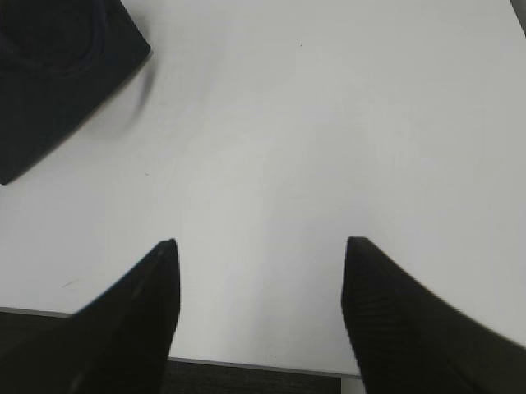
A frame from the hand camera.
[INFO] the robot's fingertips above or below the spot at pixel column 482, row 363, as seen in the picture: Above.
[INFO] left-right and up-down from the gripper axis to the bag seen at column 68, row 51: Left by 177 millimeters / up by 27 millimeters.
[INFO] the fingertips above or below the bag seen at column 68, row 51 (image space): Below.
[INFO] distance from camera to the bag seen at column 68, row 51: 387 millimeters.
